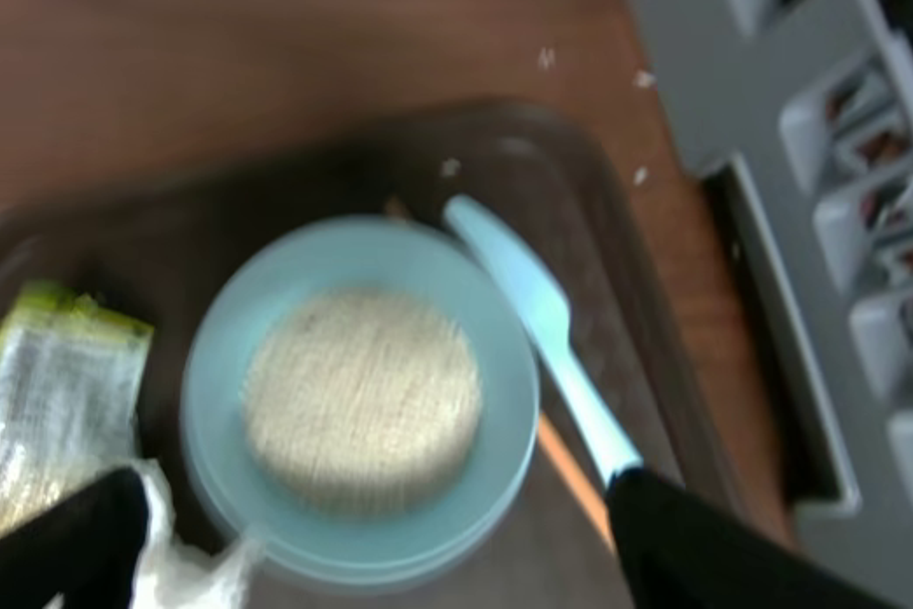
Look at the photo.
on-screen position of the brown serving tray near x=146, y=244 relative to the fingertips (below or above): above
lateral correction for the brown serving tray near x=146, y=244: left
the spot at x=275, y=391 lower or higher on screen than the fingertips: higher
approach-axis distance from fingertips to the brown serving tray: 15.8 cm
